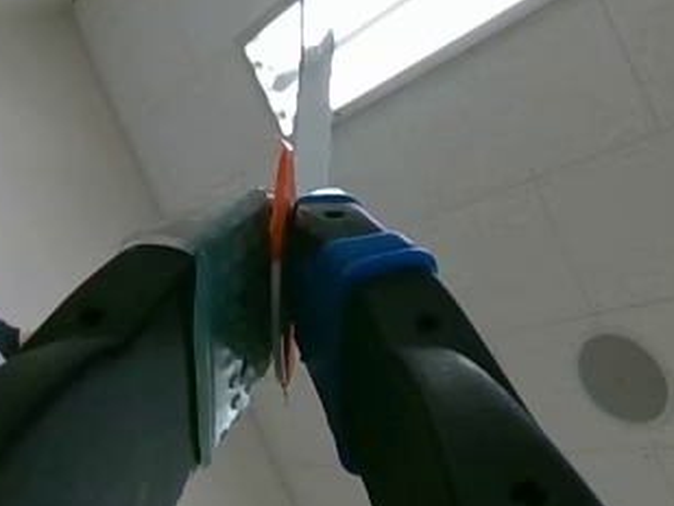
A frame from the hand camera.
- measured depth of the surface at (22, 162): 2.44 m
- lens-to-surface at (668, 171) distance: 1.32 m
- the surface at (151, 247) compared to the surface at (552, 16), nearer: the surface at (151, 247)
- camera range to the surface at (142, 66): 2.40 m
- the surface at (635, 485) depth from viewpoint: 1.60 m
